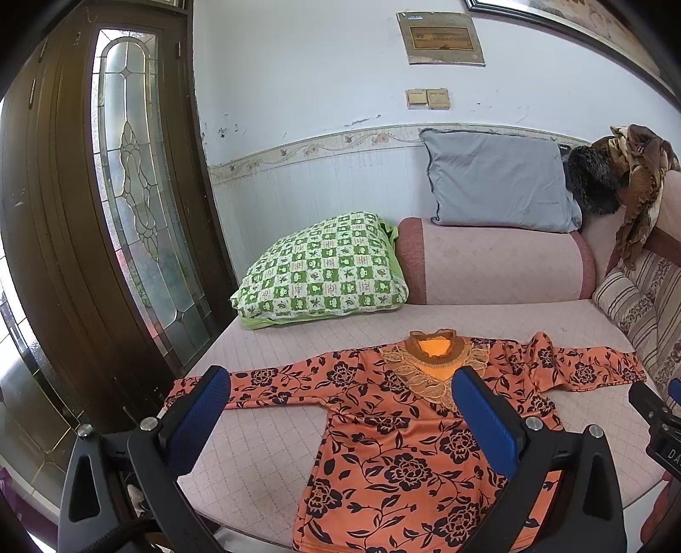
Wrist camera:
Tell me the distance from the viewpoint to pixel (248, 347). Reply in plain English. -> Around 0.715 metres.
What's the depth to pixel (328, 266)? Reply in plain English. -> Approximately 0.753 metres.
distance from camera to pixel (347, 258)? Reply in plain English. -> It's roughly 0.758 metres from the lens.
